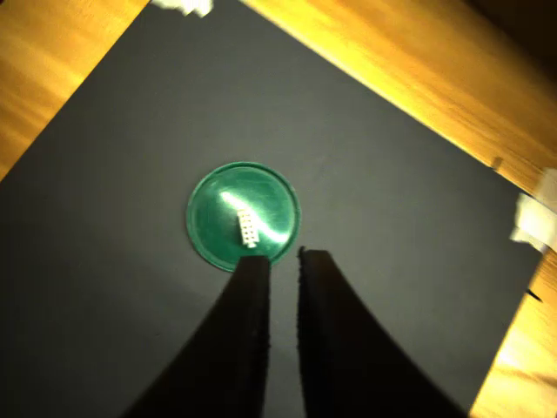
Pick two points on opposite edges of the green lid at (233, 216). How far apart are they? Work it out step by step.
True size ≈ 8.0 cm
Endpoints: (187, 225), (299, 204)
Size in the image = sqrt((299 - 187)^2 + (225 - 204)^2) = 114 px
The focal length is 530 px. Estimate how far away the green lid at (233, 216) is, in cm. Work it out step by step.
Distance from the camera = focal length * true size / size in the image = 530 * 8.0 / 114 = 37.2 cm
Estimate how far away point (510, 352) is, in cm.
40.0
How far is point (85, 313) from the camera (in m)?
0.35
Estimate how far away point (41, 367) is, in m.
0.35
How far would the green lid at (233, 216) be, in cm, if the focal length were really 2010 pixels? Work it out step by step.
Distance from the camera = focal length * true size / size in the image = 2010 * 8.0 / 114 = 141.1 cm
